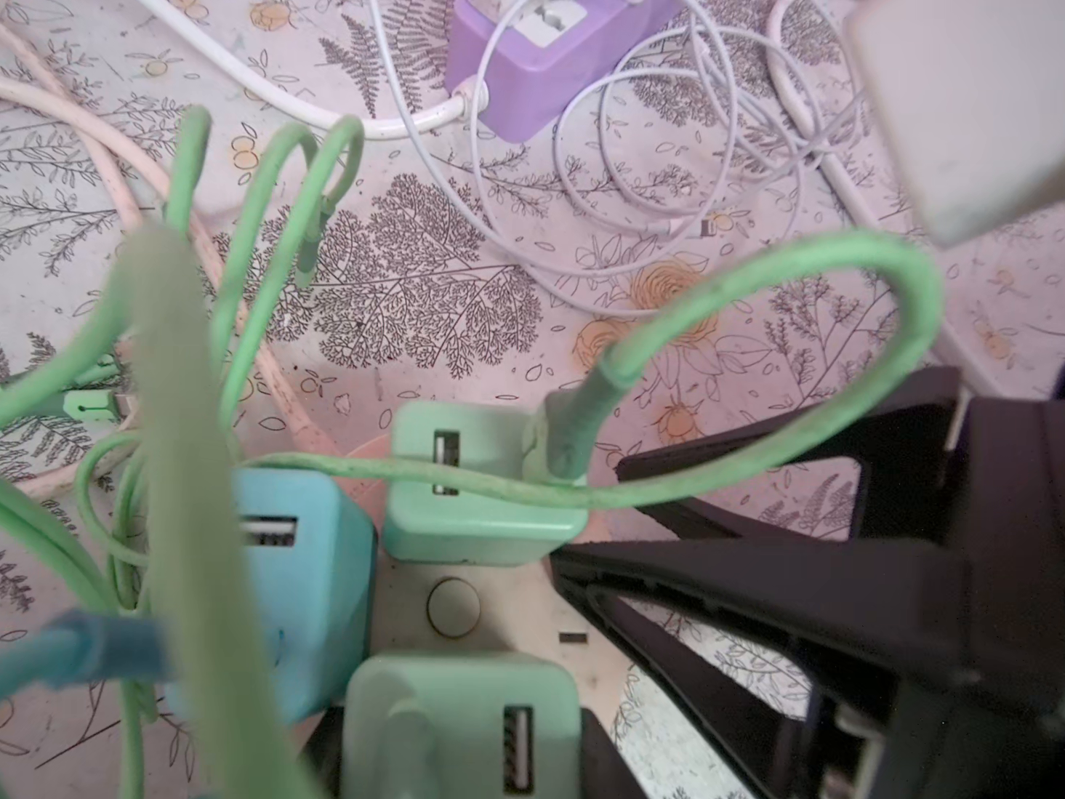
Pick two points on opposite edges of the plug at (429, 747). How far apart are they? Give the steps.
Real size ≈ 3.8 cm
Opposite edges: (342, 747), (580, 747)
Apparent size = 580 - 342 = 238 px
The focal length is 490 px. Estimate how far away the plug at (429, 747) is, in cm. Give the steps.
Distance from the camera = focal length * real size / apparent size = 490 * 3.8 / 238 = 7.8 cm
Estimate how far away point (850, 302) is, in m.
0.220
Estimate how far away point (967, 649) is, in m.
0.062
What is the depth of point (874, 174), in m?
0.246
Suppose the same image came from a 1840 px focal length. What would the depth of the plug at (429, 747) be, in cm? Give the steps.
Distance from the camera = focal length * real size / apparent size = 1840 * 3.8 / 238 = 29.4 cm
